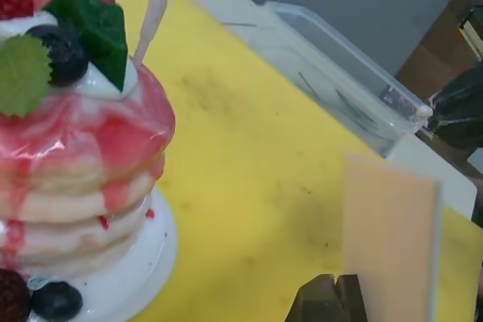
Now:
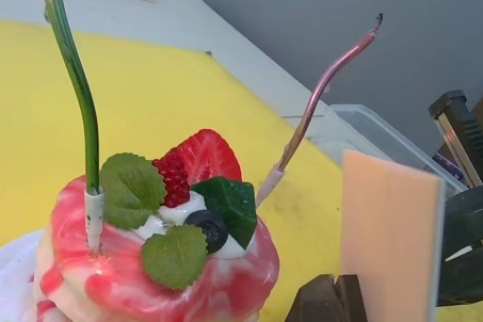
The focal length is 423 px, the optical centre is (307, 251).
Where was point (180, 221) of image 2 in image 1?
[16, 36]
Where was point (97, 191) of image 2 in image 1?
out of view
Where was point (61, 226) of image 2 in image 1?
out of view
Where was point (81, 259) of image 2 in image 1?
out of view
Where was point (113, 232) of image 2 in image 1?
out of view
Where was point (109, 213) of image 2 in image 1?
out of view
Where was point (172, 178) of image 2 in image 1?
out of view
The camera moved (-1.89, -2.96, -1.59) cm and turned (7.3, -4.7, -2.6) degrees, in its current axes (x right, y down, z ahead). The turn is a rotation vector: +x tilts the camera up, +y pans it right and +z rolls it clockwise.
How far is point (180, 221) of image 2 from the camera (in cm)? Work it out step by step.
Same point in image 1: (16, 36)
Lens distortion: small
With the camera's turn undone = (16, 36) rotated by (-7.3, 4.7, 2.6) degrees = (86, 98)
Parallax in y = 98 − 221 = -123 px
Pixels from centre = 98 − 251 = -153 px
Depth = (focal length × move down − pixels from centre × move ahead) / parallax = (423 × (-2.96) − (-153) × (-1.59)) / (-123) = (-1252.08 − 243.27) / (-123) = -1495.35 / (-123) = 12.2 cm
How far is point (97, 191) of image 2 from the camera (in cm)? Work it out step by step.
Same point in image 1: out of view, so can't triangulate
Depth ≈ 10.4 cm
